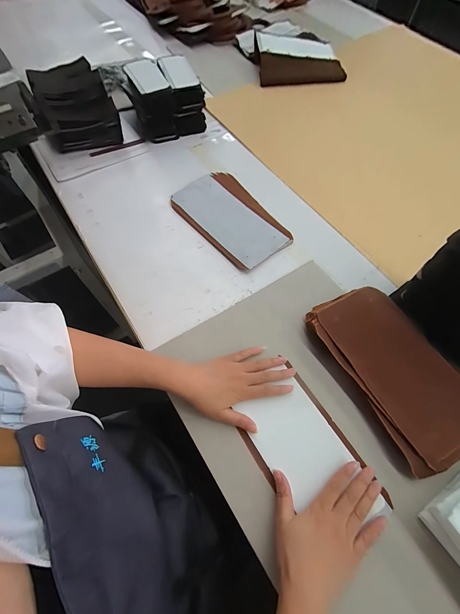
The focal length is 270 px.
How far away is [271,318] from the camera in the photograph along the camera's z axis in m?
0.47

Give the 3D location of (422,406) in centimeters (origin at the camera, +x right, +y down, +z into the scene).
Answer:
(25.8, 13.7, 35.8)

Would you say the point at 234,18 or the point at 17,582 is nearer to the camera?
the point at 17,582

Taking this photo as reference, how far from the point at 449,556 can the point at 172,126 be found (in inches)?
37.51

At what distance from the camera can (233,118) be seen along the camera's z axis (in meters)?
0.87

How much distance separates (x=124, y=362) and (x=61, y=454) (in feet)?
0.47

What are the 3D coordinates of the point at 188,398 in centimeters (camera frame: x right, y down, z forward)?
(-5.8, 13.0, 35.6)

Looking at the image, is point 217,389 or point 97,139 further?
point 97,139

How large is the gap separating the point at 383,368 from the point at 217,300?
0.28m

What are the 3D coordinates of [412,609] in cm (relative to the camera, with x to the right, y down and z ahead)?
(20.7, 34.5, 28.2)

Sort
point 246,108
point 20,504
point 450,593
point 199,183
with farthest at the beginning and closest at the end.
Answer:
point 246,108 > point 199,183 > point 450,593 > point 20,504

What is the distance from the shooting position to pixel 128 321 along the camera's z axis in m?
0.46

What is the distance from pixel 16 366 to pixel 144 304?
24.4 centimetres

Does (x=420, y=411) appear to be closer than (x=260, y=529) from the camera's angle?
No

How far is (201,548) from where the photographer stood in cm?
34.7

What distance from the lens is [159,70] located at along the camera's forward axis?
2.309 ft

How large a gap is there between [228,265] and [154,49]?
3.035 feet

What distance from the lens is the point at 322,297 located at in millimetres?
495

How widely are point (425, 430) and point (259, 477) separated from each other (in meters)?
0.23

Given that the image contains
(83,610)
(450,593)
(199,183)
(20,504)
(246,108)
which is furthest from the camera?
(246,108)

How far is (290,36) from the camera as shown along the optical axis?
0.92m

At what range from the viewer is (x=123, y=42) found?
96.4cm

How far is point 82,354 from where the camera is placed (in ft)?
1.13
